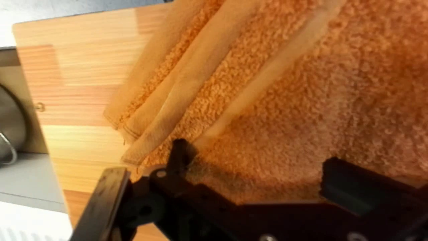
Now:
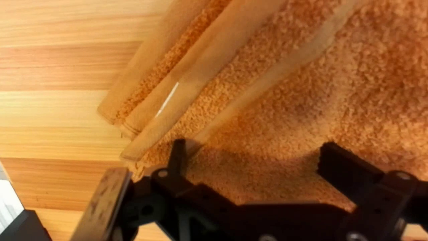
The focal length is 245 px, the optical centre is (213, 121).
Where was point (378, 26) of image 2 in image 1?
moved
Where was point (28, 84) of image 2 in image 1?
[103, 122]
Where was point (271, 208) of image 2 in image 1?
on the gripper
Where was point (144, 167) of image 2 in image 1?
hidden
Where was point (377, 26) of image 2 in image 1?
moved
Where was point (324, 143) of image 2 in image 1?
moved
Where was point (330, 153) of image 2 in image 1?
moved
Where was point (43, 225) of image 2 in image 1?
out of view
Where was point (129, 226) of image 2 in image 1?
on the gripper
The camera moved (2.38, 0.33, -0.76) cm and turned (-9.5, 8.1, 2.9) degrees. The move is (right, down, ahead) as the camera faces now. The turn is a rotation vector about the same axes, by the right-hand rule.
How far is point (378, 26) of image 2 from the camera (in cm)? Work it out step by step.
Same point in image 1: it moved, so can't triangulate
Depth by eye ≈ 11.9 cm
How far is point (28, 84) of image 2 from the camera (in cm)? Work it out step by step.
Same point in image 1: (103, 122)
Lens distortion: small
Corrected for the turn = (103, 122) rotated by (9.5, -8.1, -2.9) degrees = (56, 86)
Parallax in x = 56 - 28 = 28 px
Pixels from centre = 56 - 213 = -157 px
Depth = (focal length · move right - pixels from centre · move ahead) / parallax = (245 · 2.38 - (-157) · (-0.76)) / 28 = (583.1 - 119.32) / 28 = 463.78 / 28 = 16.6 cm
